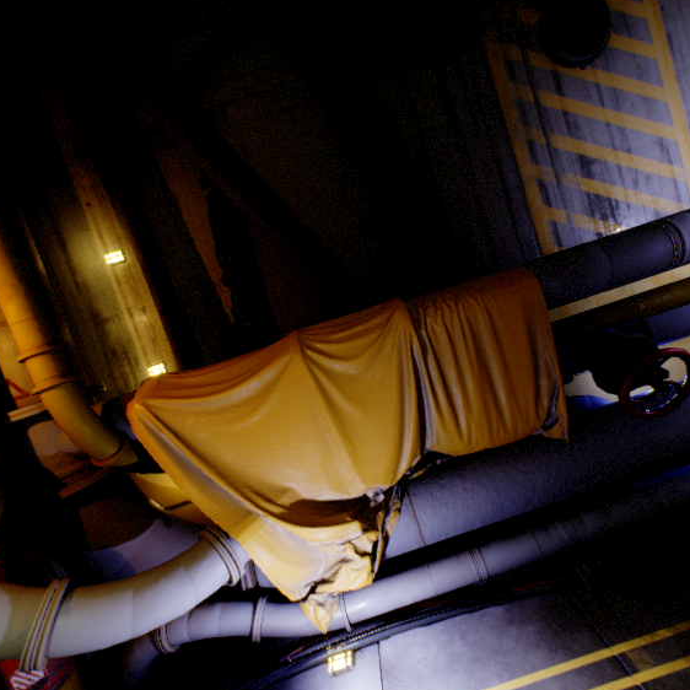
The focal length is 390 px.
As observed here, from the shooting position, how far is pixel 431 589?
3211 mm

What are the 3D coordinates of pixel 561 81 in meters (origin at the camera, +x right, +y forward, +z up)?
(2.52, 4.40, 3.06)

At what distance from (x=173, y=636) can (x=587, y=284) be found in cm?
457

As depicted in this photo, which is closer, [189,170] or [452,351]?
[452,351]

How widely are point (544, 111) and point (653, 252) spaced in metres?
2.21

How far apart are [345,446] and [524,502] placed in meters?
1.73

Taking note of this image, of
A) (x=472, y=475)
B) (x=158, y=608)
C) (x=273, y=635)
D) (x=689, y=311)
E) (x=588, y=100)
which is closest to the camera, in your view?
(x=158, y=608)

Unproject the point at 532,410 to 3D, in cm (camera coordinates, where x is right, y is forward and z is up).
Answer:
(173, 358, -60)

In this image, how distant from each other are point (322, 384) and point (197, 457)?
1170 mm

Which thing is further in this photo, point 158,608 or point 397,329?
point 397,329

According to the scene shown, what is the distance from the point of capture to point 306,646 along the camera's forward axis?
3.23 metres

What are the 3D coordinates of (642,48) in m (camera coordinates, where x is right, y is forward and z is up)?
(3.47, 4.35, 3.45)

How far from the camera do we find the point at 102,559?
3619 mm

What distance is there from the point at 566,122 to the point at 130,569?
6499 millimetres

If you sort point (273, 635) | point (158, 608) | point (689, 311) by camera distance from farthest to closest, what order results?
1. point (689, 311)
2. point (273, 635)
3. point (158, 608)

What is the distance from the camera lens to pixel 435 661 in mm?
2825

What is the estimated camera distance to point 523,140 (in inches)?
176

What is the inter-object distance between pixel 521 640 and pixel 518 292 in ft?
8.59

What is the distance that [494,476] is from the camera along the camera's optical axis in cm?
363

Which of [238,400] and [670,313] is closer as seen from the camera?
[238,400]

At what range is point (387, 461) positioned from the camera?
11.5ft

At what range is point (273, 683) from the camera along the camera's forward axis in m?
3.12

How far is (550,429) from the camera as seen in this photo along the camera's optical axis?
142 inches
